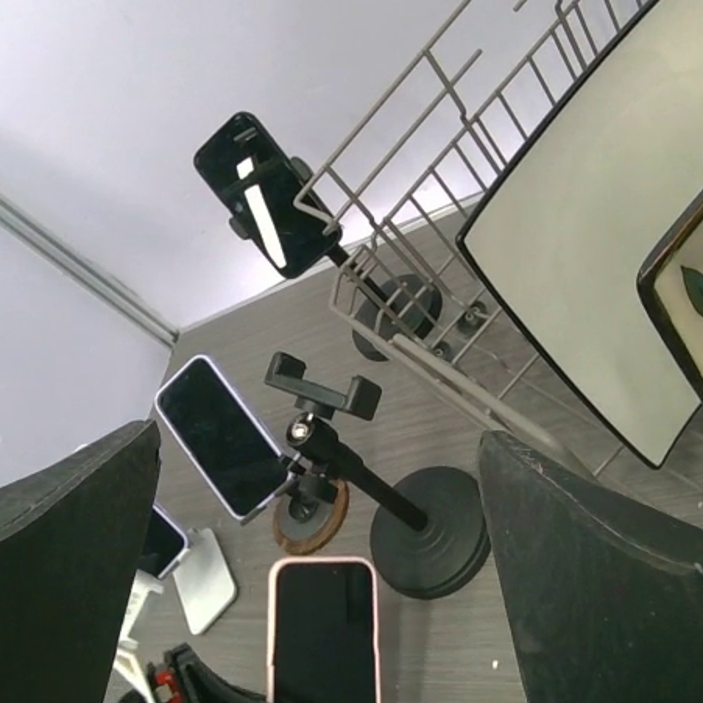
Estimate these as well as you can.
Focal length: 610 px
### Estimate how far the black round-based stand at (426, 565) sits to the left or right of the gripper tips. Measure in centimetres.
8.0 centimetres right.

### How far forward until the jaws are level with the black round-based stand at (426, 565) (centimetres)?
~10.9 centimetres.

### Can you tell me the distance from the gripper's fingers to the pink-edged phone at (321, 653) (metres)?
~0.315 metres.

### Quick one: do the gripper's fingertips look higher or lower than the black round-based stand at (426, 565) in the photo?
Higher.

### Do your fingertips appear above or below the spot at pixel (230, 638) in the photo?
Above.

